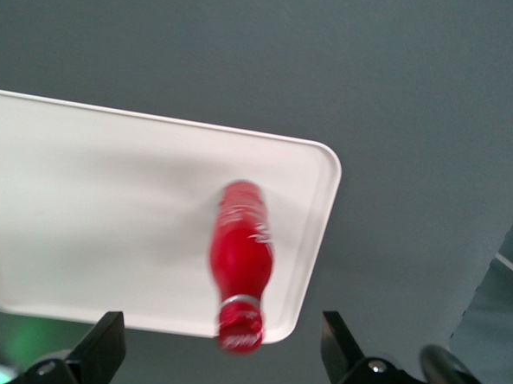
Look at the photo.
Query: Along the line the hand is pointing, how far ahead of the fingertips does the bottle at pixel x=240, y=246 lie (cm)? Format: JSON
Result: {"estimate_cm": 6.7}
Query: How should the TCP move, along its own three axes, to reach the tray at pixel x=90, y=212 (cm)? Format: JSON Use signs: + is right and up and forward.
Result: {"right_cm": -14.1, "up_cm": 2.1, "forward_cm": 18.0}
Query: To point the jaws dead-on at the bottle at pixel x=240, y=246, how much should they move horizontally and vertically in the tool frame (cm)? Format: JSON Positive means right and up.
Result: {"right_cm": 1.0, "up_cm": 1.6}
